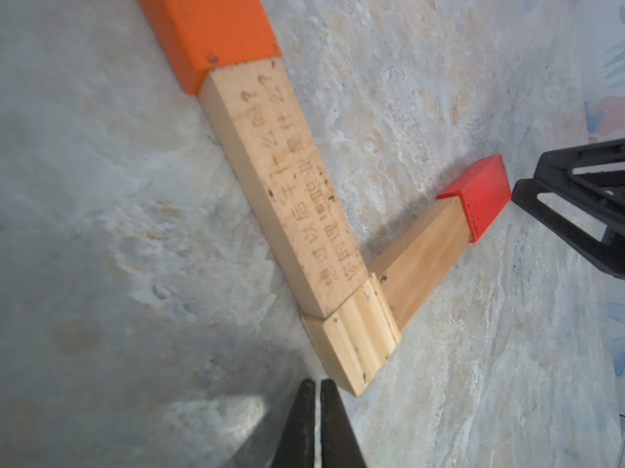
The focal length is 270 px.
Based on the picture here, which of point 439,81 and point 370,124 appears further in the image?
point 439,81

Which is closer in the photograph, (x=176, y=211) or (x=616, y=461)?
(x=176, y=211)

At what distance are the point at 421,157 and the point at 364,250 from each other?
0.217 feet

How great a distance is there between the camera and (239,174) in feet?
0.280

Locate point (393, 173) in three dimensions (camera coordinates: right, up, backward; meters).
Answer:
(0.040, 0.028, -0.134)

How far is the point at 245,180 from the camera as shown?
8.4cm

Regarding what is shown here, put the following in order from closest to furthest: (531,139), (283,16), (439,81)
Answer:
1. (283,16)
2. (439,81)
3. (531,139)

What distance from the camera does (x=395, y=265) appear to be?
0.368ft

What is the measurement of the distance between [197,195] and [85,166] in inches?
1.02

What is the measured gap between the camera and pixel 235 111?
0.075 m

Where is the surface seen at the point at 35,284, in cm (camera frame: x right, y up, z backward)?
(-6.1, -1.1, -6.2)

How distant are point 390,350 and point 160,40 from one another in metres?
0.120

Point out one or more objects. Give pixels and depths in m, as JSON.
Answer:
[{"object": "inscribed block", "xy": [284, 190], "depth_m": 0.082}, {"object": "corner block", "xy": [353, 346], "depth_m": 0.094}]

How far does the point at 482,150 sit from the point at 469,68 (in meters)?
0.054

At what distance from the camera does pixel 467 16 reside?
7.48 inches

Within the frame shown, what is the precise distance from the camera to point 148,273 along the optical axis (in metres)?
0.074

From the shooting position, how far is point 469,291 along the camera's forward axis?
169 millimetres

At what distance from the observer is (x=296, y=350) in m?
0.097
